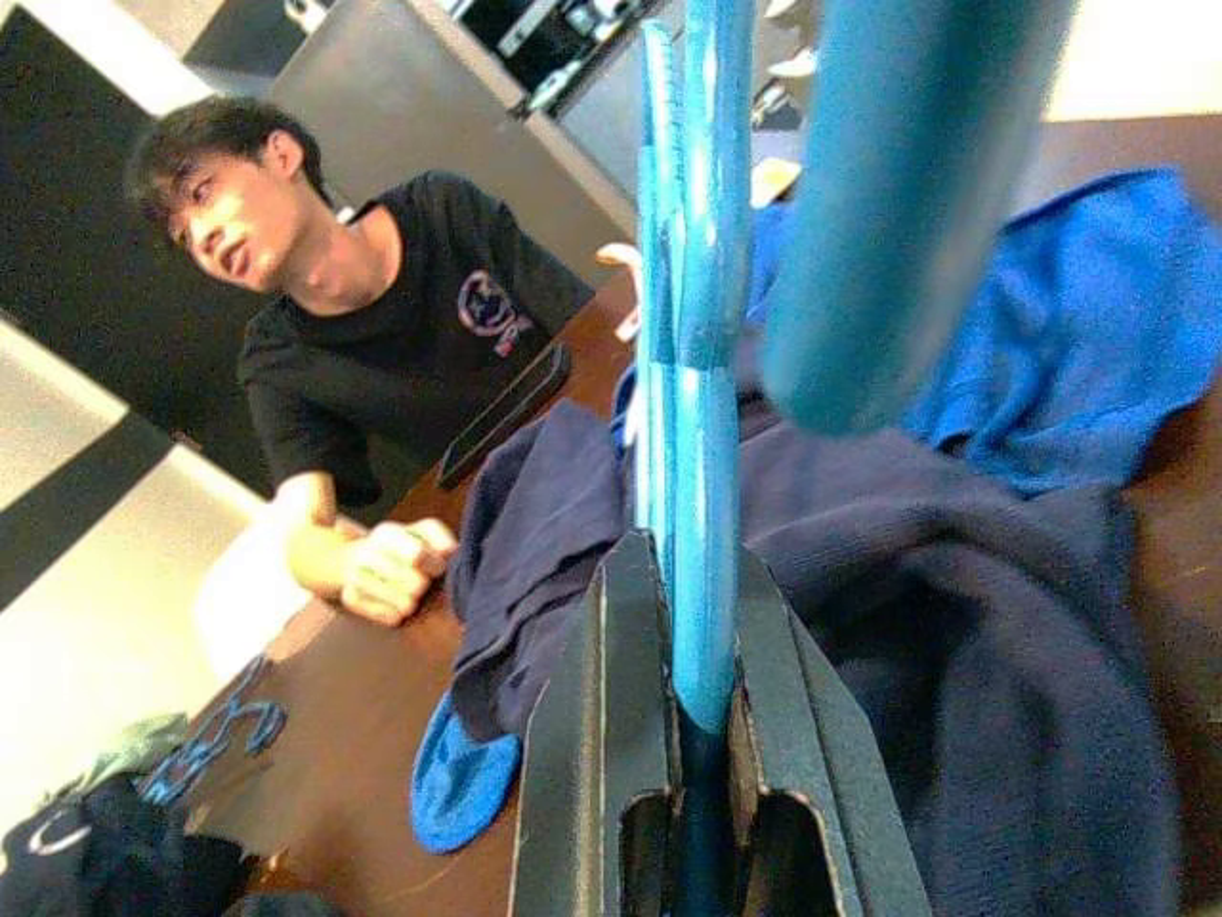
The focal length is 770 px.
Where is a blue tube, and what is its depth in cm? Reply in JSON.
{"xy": [930, 85], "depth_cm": 5.6}
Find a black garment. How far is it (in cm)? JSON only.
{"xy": [405, 367], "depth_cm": 92.5}
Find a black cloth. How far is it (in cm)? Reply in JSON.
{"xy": [961, 600], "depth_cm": 15.6}
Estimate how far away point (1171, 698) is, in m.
0.162
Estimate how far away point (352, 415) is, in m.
0.943
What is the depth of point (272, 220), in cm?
81.7
